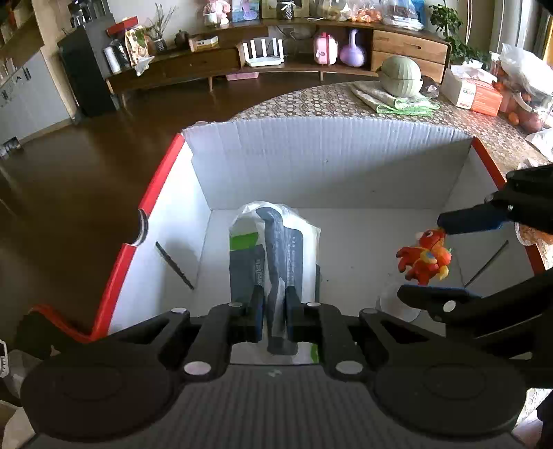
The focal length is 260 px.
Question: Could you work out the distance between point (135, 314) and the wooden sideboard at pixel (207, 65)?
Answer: 1812 mm.

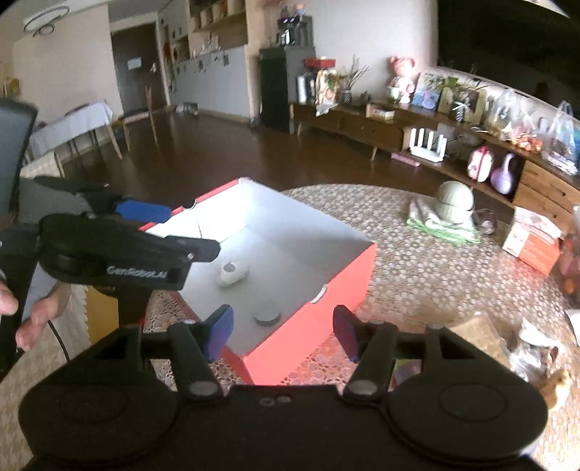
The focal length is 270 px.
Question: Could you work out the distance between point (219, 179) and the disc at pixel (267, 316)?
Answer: 1704 mm.

